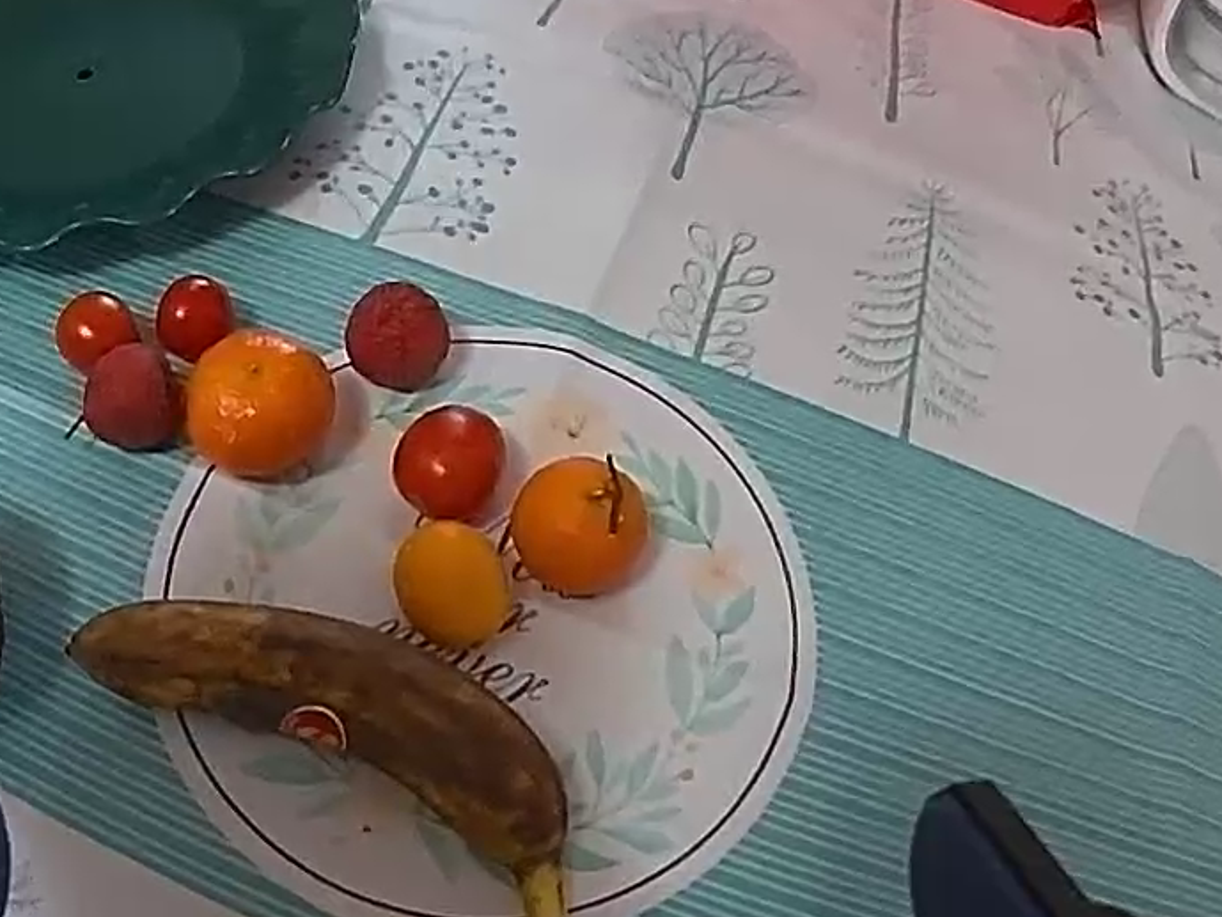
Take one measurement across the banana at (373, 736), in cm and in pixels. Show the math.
Real span ≈ 12.7 cm
Opposite edges: (159, 601), (561, 855)
Span in the image = sqrt((561 - 159)^2 + (855 - 601)^2) = 476 px
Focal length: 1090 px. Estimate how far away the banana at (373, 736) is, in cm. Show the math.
Depth = focal length * real span / span in the image = 1090 * 12.7 / 476 = 29.1 cm
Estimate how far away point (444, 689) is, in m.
0.274
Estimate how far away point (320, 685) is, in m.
0.274
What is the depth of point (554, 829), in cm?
27.0
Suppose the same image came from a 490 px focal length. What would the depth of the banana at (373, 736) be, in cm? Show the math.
Depth = focal length * real span / span in the image = 490 * 12.7 / 476 = 13.1 cm
